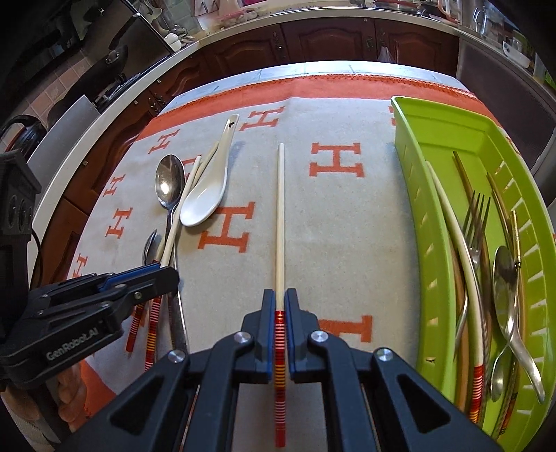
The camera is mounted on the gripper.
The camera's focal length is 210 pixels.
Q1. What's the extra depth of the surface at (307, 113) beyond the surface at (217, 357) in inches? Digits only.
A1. 5.7

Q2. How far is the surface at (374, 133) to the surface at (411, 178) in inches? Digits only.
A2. 3.1

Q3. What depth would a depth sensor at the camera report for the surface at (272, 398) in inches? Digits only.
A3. 4.1

